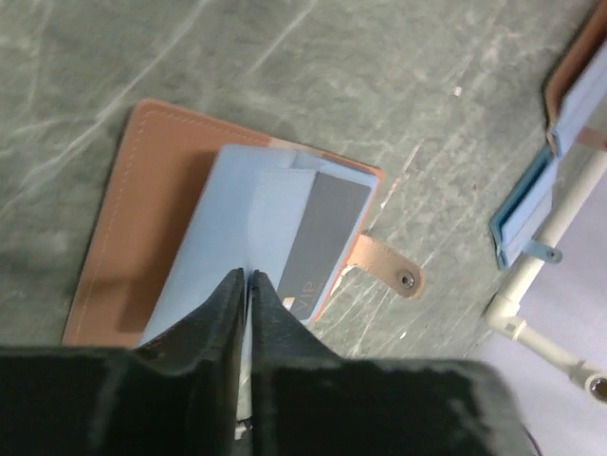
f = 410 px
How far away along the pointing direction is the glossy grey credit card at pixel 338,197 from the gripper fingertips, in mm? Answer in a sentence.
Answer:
Moving straight along its axis, the tool tip reaches the level of the glossy grey credit card at pixel 338,197 after 63 millimeters.
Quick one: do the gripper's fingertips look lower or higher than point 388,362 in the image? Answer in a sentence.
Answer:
The gripper's fingertips are higher in the image.
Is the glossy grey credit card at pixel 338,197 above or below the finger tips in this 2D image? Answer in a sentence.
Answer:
In the 2D image, the glossy grey credit card at pixel 338,197 is above the finger tips.
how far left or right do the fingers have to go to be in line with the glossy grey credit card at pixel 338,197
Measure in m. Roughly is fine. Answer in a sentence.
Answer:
With respect to the gripper tips, the lateral displacement of the glossy grey credit card at pixel 338,197 is 0.04 meters right.
